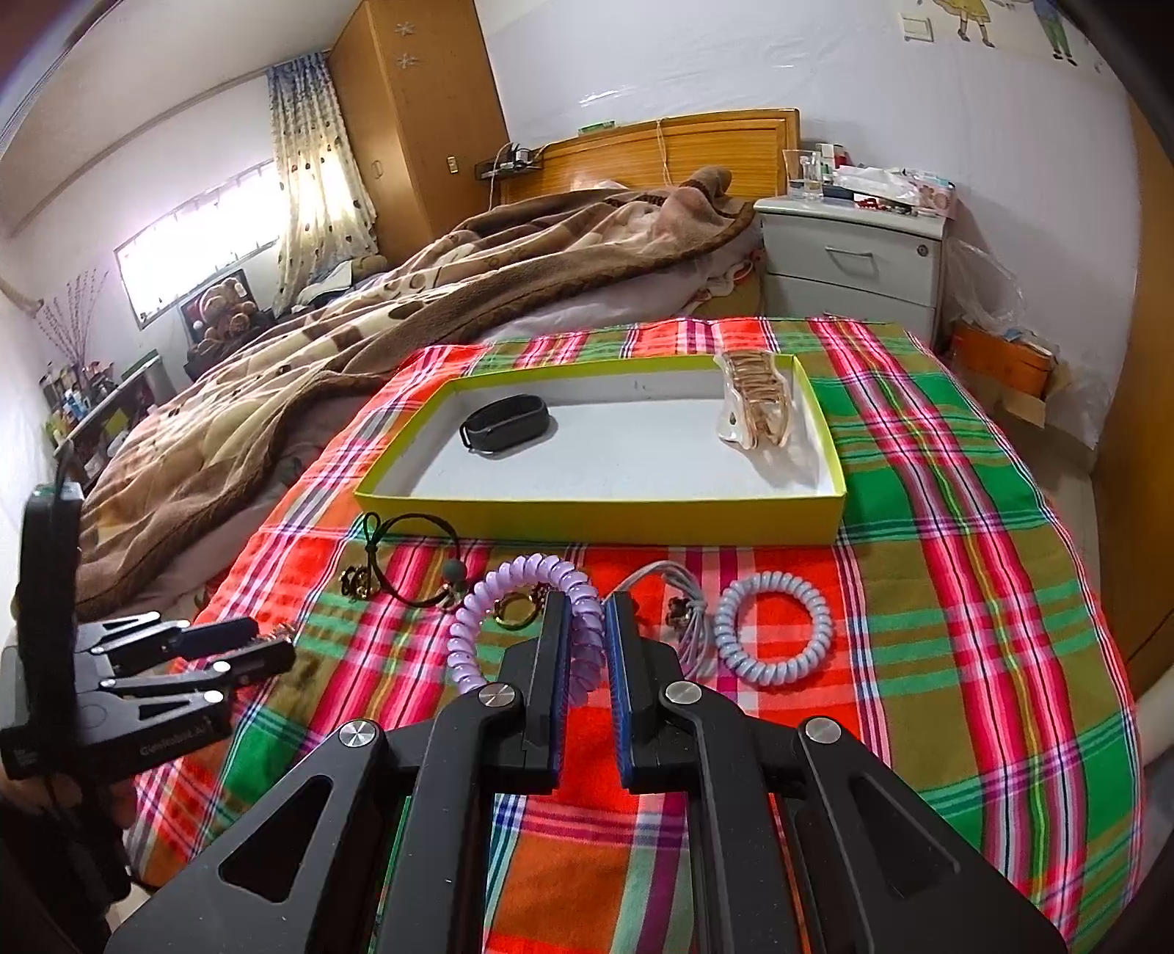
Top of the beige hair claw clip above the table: 5 cm.
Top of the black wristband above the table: 2 cm.
